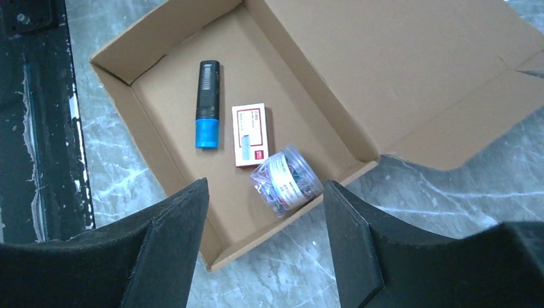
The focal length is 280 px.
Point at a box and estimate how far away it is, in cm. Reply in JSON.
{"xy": [250, 133], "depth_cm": 31.0}
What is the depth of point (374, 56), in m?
0.275
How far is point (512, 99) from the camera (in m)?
0.243
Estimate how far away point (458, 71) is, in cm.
27.8
